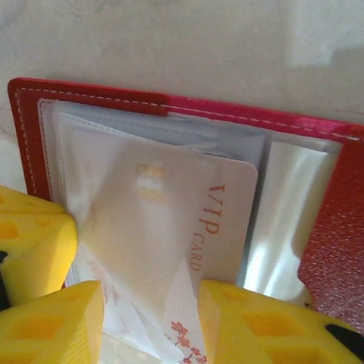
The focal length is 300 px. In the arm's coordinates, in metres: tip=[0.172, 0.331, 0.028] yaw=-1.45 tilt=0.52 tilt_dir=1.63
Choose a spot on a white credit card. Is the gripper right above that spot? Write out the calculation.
White credit card: at (199, 220)
Where the gripper would land: (161, 281)
Offset right in the image ≈ 0.011 m
Offset up in the image ≈ 0.027 m
Image right, in the arm's axes = (cos(yaw), sin(yaw)) = (cos(-1.45), sin(-1.45)) = (0.121, -0.993)
Image up, in the arm's axes = (-sin(yaw), cos(yaw)) = (0.993, 0.121)
Move = offset right × image right + offset up × image up = 0.011 × (0.121, -0.993) + 0.027 × (0.993, 0.121) = (0.028, -0.008) m
Goal = tip + move = (0.172, 0.331) + (0.028, -0.008) = (0.200, 0.323) m
Distance to move = √(0.028² + (-0.008)²) = 0.029 m
Lined up (within 0.02 m)? 0.029 ≥ 0.02, so no
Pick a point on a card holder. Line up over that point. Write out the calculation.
Card holder: at (29, 136)
Where the gripper would land: (161, 281)
Offset right in the image ≈ -0.058 m
Offset up in the image ≈ 0.040 m
Image right, in the arm's axes = (cos(yaw), sin(yaw)) = (cos(-1.45), sin(-1.45)) = (0.121, -0.993)
Image up, in the arm's axes = (-sin(yaw), cos(yaw)) = (0.993, 0.121)
Move = offset right × image right + offset up × image up = -0.058 × (0.121, -0.993) + 0.040 × (0.993, 0.121) = (0.033, 0.062) m
Goal = tip + move = (0.172, 0.331) + (0.033, 0.062) = (0.205, 0.393) m
Distance to move = √(0.033² + 0.062²) = 0.070 m
Lined up before moving (within 0.02 m)? 0.070 ≥ 0.02, so no
